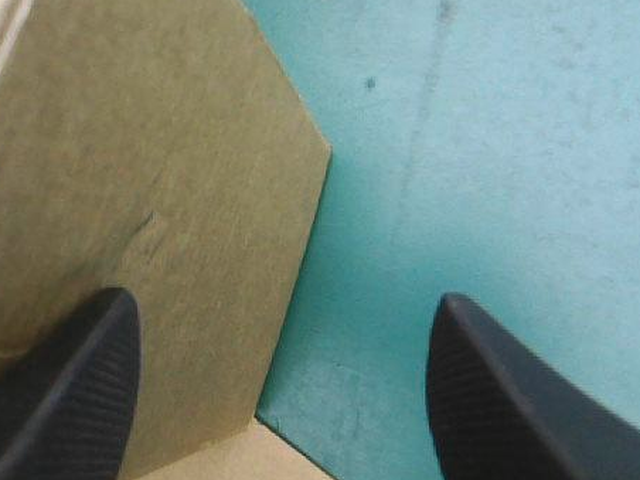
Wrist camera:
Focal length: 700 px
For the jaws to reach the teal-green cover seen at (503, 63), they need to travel 7.9 cm right, 1.7 cm up and 14.2 cm forward.
